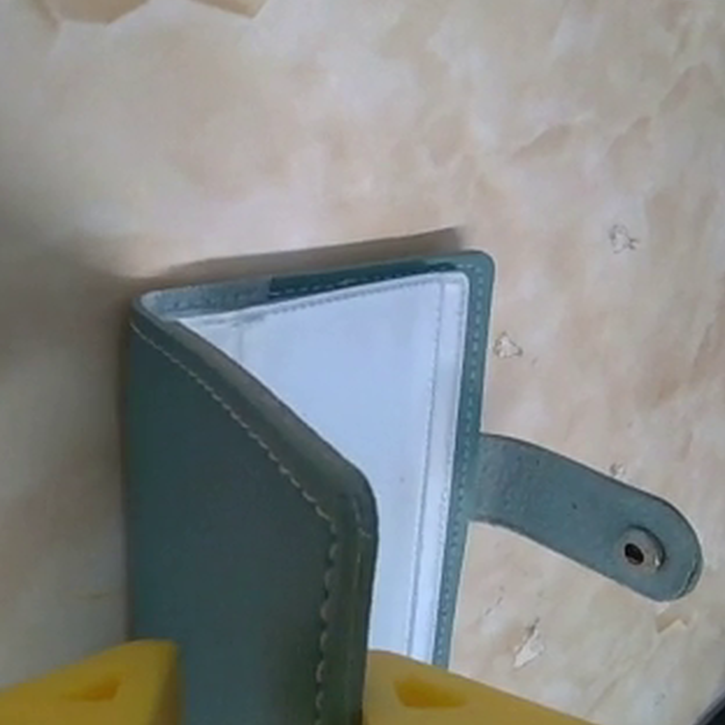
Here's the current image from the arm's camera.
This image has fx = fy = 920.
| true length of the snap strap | 4.8 cm |
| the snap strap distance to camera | 18.4 cm |
